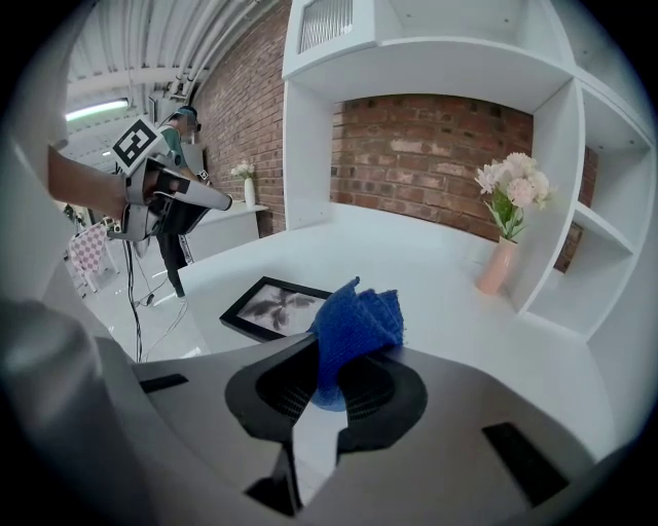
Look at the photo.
(1) How far off is the surface at (309, 154) from the blue cloth at pixel (357, 315)? A rough figure will do.
Solution: 0.59 m.
(2) For this image, determine the depth of the blue cloth at pixel (357, 315). A rough figure will do.
Solution: 0.08 m.
(3) What's the distance to the surface at (441, 338) from the camera position? A rough figure will do.
Solution: 0.19 m.
(4) Work out which of the surface at (210, 189) and the surface at (309, 154) is closer to the camera.
Solution: The surface at (210, 189).
